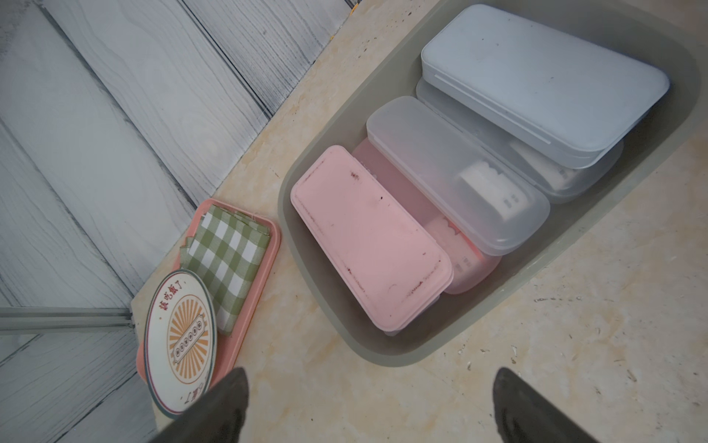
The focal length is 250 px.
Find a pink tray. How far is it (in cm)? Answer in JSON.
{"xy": [229, 343], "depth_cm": 35.0}
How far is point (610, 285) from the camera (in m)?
0.206
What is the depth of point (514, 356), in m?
0.222
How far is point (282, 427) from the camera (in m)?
0.297
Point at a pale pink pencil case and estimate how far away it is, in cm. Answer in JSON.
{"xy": [394, 268], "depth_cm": 23.1}
